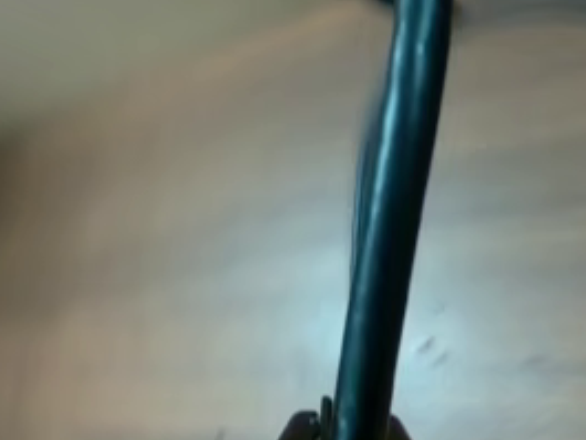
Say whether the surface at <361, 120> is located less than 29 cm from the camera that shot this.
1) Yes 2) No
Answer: 2)
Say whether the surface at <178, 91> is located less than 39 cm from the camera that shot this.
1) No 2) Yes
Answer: 1)
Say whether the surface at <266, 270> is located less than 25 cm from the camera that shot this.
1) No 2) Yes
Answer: 1)
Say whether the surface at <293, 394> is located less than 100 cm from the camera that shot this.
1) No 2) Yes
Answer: 2)
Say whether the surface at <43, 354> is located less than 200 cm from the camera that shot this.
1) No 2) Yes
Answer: 2)
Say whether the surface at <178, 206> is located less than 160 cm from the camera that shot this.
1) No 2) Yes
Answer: 2)
